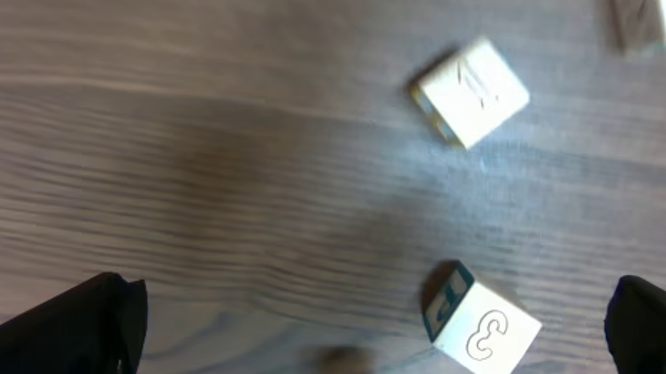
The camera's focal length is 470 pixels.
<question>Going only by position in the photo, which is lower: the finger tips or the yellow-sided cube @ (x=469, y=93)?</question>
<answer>the finger tips</answer>
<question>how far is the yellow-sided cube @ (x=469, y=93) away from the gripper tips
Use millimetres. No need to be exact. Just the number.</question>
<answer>100</answer>
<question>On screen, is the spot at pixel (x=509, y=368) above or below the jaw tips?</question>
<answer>below</answer>
